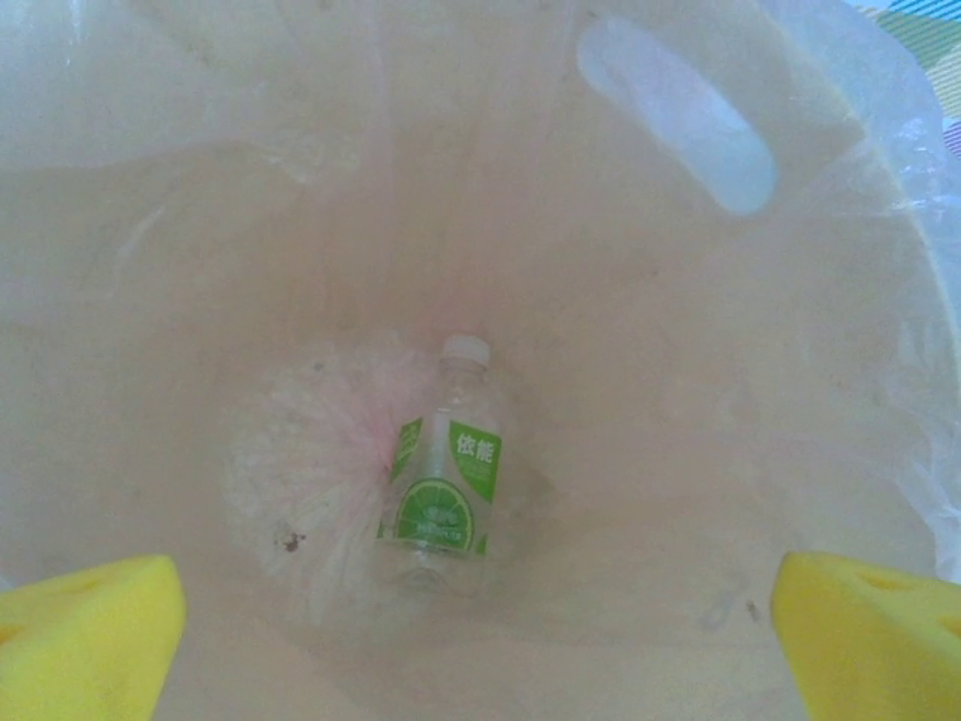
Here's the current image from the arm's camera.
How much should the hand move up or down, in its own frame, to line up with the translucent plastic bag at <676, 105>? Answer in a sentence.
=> Go 0.063 metres up.
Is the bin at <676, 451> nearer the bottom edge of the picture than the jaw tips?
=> No.
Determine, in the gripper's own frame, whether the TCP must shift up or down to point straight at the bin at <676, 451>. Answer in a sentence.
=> Shift down.
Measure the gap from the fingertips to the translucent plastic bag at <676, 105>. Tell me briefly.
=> Approximately 0.181 metres.
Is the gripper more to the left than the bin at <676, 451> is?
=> yes
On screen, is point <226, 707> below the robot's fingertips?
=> Yes.
